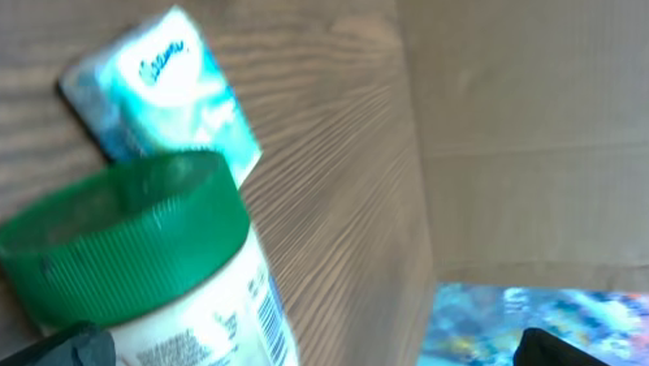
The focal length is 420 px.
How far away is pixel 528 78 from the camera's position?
21.97 inches

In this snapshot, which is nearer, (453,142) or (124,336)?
(124,336)

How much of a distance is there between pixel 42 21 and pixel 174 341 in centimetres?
11.4

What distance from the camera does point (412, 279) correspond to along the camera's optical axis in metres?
0.555

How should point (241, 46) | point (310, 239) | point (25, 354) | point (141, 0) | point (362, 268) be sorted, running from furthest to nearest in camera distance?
point (362, 268) → point (310, 239) → point (241, 46) → point (141, 0) → point (25, 354)

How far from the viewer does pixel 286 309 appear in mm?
264

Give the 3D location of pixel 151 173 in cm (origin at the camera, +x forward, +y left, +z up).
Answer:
(13.1, 5.4, 0.3)

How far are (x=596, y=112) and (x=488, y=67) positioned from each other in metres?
0.144

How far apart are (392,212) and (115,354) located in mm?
411

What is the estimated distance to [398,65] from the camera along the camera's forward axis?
565mm

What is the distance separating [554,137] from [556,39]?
0.405 ft

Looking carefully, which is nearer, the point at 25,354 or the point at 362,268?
the point at 25,354

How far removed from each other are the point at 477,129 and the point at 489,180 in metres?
0.076

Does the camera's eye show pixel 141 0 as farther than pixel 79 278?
Yes

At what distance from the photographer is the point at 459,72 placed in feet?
1.914

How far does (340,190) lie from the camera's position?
355 mm

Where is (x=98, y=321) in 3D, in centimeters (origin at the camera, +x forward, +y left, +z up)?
(10.0, 5.6, -3.4)

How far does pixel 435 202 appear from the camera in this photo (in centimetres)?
65.5

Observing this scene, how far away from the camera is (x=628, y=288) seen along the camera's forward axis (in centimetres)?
59.7

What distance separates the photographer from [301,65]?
310 mm

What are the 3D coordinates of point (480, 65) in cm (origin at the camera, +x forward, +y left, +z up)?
(57.3, -20.7, 15.5)

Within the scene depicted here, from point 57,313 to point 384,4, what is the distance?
51.5 centimetres

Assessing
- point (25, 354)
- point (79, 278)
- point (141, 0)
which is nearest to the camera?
point (25, 354)
